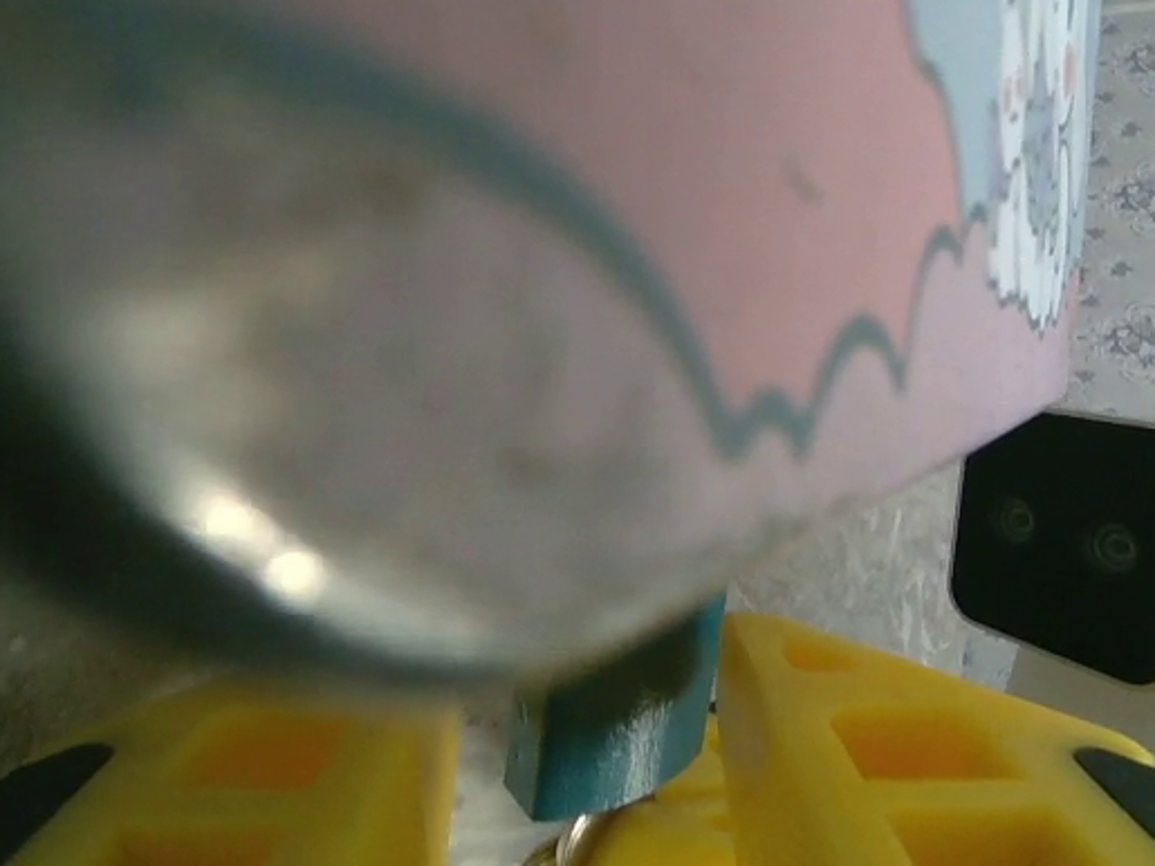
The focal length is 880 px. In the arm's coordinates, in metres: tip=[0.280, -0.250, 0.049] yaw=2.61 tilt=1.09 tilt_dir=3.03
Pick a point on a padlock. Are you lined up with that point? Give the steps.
Padlock: pixel (611, 728)
Where the gripper would land if lowered straight down: (588, 660)
Gap right in the image ≈ 0.000 m
Gap up in the image ≈ -0.006 m
Image right, in the arm's axes = (cos(yaw), sin(yaw)) = (cos(2.61), sin(2.61)) = (-0.862, 0.507)
Image up, in the arm's axes = (-sin(yaw), cos(yaw)) = (-0.507, -0.862)
Move = gap right × image right + gap up × image up = 0.000 × (-0.862, 0.507) + (-0.006) × (-0.507, -0.862) = (0.003, 0.005) m
Target = tip + move = (0.280, -0.250) + (0.003, 0.005) = (0.283, -0.245) m
Distance to move = √(0.003² + 0.005²) = 0.006 m
Lined up (within 0.02 m)? 0.006 < 0.02, so yes
